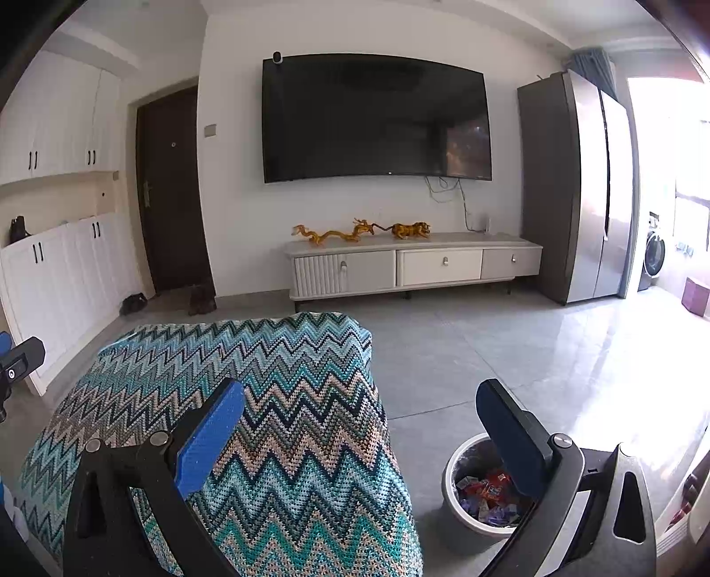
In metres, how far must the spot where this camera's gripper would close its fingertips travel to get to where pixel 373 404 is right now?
0.244

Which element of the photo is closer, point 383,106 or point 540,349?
point 540,349

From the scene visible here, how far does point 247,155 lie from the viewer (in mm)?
1459

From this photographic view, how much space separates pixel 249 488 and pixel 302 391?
16.8 cm

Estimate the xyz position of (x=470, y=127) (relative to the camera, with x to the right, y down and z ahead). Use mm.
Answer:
(774, -1230, 1529)

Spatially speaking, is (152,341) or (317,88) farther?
(317,88)

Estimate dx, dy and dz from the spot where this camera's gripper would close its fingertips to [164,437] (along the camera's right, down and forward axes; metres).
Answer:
(-0.064, 0.007, -0.066)

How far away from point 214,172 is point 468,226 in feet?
6.005

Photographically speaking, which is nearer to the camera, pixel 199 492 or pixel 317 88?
pixel 199 492

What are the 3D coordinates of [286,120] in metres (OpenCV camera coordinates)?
(-0.447, -1.107, 1.357)

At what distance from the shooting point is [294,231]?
5.202ft

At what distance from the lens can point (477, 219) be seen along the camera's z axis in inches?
73.32

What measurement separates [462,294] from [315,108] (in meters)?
1.580

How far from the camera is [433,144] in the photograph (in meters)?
1.566

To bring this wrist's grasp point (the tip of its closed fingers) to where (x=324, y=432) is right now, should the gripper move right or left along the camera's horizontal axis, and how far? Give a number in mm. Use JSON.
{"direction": "left", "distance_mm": 44}

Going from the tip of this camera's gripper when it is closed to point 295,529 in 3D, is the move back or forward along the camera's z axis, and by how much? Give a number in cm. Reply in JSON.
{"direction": "forward", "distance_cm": 5.2}

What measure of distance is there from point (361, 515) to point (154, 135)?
3048 mm

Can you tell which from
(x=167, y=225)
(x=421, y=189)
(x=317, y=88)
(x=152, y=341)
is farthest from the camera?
(x=167, y=225)

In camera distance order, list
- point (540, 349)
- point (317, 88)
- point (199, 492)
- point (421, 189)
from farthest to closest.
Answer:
point (421, 189)
point (317, 88)
point (540, 349)
point (199, 492)

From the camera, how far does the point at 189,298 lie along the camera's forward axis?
6.584ft

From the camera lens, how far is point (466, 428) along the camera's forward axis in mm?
799

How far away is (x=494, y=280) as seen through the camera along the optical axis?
174.5 centimetres

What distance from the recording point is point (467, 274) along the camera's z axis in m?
1.694

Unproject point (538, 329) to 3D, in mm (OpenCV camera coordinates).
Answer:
(1025, 160, 1335)

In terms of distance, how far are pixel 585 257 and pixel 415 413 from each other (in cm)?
164.1

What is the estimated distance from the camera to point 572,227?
4.531ft

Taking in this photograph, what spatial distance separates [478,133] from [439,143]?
0.332 m
